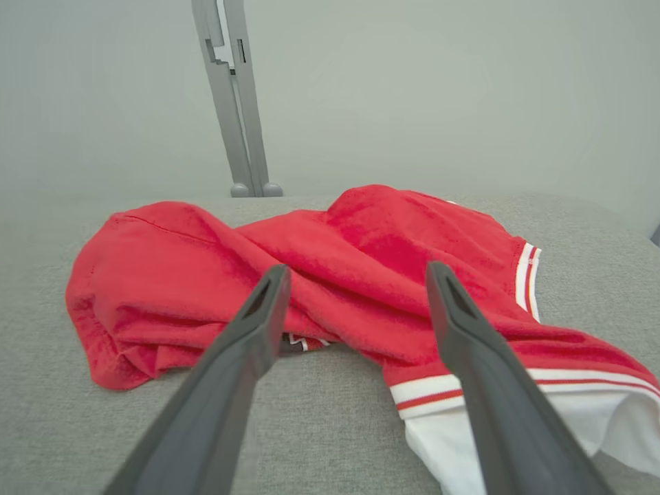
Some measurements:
> does the red shirt located at <180, 288> sit closer to the lens than point <151, 16> does
yes
> what depth is point <65, 356> at
Answer in a sentence.
I'd estimate 23.6 cm.
> Tell me the distance from the viewpoint to point <603, 210>. Tell me briefly.
Approximately 40.5 cm.
> Point <394, 337>: more than 28 cm from the lens or not?
no
> Give me the depth of point <224, 309>. Tell me briefly.
Close to 21.7 cm.
> depth from camera for point <380, 368>
Answer in a sentence.
It's 22.3 cm away.
> What's the distance to point <189, 53> from the camera position? Tell me briefly.
Approximately 56.8 cm.
